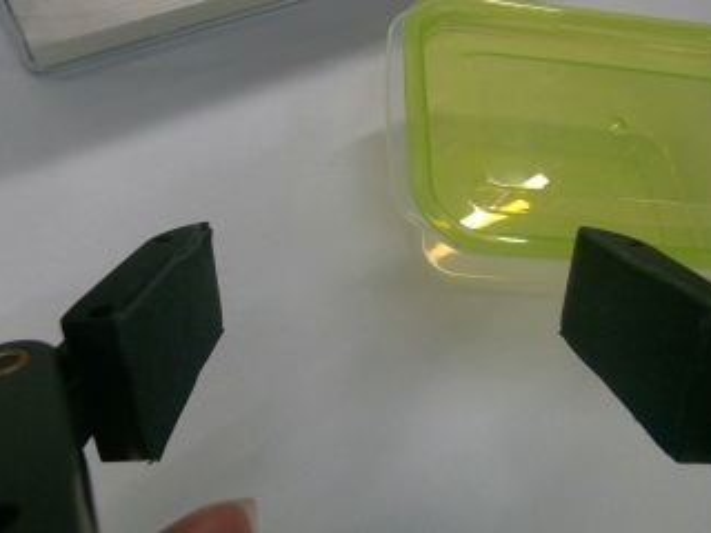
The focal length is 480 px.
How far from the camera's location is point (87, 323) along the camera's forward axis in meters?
0.069

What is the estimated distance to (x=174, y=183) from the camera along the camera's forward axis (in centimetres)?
18.7

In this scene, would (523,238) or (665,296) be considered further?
(523,238)

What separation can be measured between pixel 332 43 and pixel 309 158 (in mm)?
71

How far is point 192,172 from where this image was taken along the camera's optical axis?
19.0cm

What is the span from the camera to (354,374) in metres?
0.163

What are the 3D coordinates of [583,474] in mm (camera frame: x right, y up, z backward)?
(75, -68, -157)

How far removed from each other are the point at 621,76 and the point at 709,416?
0.148 meters

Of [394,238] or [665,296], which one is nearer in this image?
[665,296]

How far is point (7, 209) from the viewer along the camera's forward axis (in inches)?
6.82

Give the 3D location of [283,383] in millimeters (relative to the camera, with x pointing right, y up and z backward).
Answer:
(-24, -38, -158)

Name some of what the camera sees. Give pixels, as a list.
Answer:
- yellow-green clear plastic container (609,134)

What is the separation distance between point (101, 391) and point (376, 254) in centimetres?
12.4

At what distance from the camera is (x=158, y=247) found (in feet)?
0.296

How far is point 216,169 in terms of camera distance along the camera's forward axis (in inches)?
7.57

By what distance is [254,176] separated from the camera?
19.3cm

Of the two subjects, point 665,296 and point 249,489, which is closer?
point 665,296

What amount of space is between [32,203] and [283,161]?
9.4 cm
